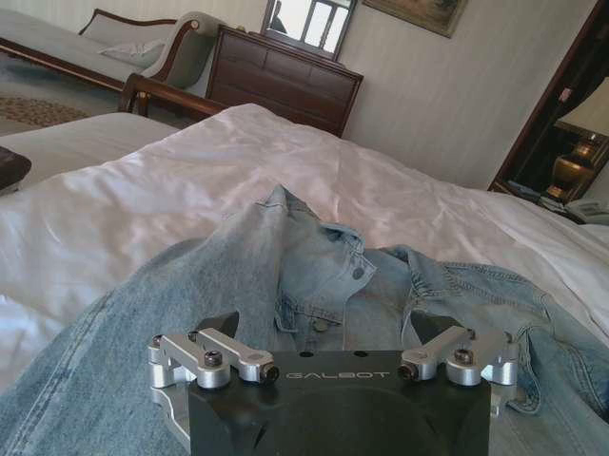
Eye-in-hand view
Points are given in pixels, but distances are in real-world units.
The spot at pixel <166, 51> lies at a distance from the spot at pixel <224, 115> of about 1.84 m.
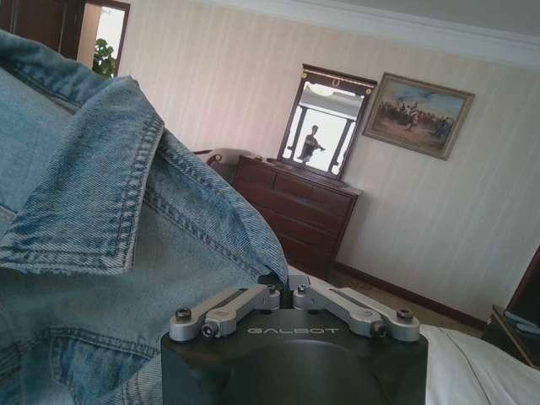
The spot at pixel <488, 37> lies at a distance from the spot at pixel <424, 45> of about 0.50 m.
